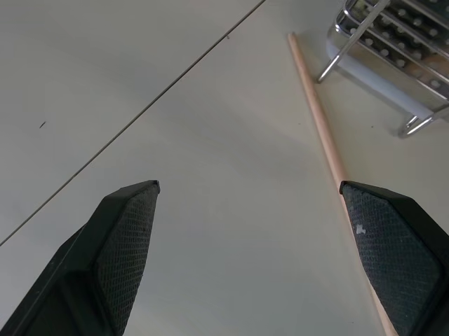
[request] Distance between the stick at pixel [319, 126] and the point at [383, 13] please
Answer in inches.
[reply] 2.5 inches.
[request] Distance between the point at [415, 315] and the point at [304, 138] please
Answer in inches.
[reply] 4.4 inches.
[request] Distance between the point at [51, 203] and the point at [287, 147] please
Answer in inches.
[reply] 5.6 inches.
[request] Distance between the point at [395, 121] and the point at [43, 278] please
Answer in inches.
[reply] 7.2 inches.
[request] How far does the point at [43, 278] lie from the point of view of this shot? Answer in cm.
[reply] 5.8 centimeters.
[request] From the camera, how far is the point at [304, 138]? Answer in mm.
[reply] 162 millimeters.
